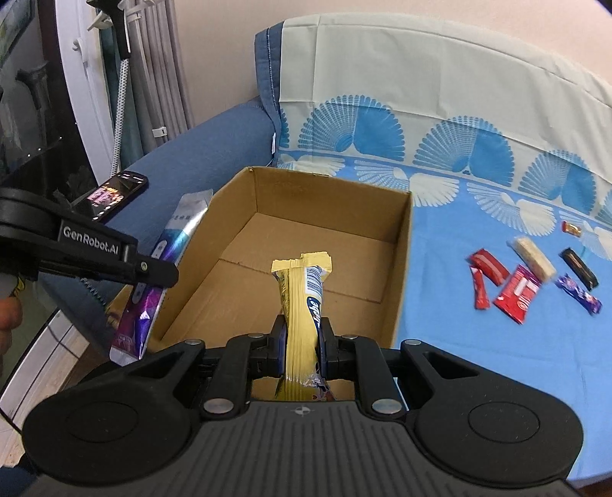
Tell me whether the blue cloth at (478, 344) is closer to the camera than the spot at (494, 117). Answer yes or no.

Yes.

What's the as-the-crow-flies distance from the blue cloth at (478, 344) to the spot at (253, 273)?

About 35.3 cm.

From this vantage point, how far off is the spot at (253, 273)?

About 42.7 cm.

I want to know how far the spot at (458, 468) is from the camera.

About 3.4 cm.

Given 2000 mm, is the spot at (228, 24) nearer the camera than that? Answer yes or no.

Yes.

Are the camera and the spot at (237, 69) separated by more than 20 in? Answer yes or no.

Yes.

